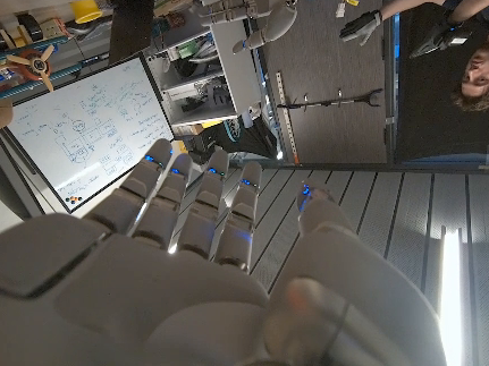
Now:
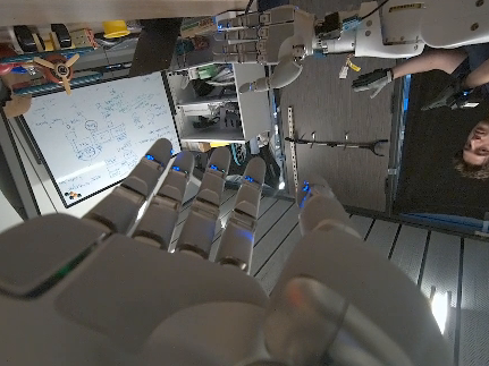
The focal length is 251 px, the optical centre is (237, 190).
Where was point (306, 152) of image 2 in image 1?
[301, 116]
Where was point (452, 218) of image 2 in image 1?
[454, 157]
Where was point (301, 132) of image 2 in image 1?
[292, 96]
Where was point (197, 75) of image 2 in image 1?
[178, 54]
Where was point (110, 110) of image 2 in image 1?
[95, 106]
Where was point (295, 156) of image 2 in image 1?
[290, 123]
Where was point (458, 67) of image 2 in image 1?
out of view
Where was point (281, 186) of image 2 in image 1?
[280, 156]
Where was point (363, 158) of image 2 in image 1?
[359, 112]
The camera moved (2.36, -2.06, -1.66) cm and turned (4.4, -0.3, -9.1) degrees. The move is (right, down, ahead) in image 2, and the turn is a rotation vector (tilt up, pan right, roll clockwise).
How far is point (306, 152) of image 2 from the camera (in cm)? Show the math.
In image 1: (301, 116)
Lens distortion: small, but non-square pixels can throw off triangulation
Depth ≈ 249.0 cm
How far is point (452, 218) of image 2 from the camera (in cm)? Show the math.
In image 1: (454, 157)
Lens distortion: small
Corrected for the turn = (454, 157) rotated by (-4.4, 0.3, 9.1) degrees = (457, 211)
Disparity in y = 211 - 218 = -7 px, too small to triangulate
Depth ≈ 202.1 cm
